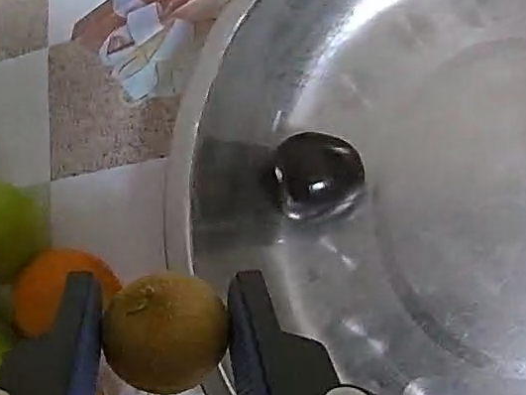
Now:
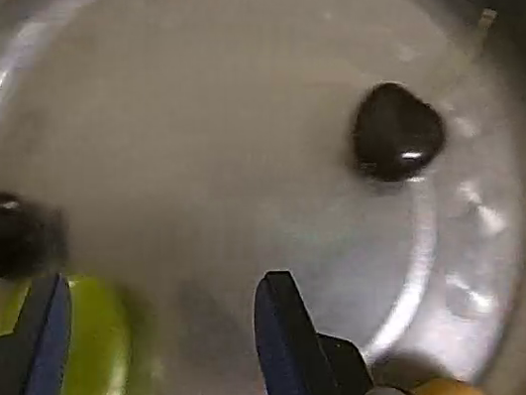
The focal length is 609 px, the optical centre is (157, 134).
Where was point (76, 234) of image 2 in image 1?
[390, 186]
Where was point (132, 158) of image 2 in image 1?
[452, 130]
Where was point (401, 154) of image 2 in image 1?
out of view
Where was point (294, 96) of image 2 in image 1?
out of view
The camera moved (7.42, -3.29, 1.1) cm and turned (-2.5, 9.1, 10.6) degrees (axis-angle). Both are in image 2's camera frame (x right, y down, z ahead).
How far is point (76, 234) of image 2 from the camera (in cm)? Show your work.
Same point in image 1: (390, 186)
Lens distortion: too large to triangulate
Depth ≈ 19.0 cm
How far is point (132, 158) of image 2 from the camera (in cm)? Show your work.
Same point in image 1: (452, 130)
Lens distortion: too large to triangulate
Depth ≈ 19.1 cm
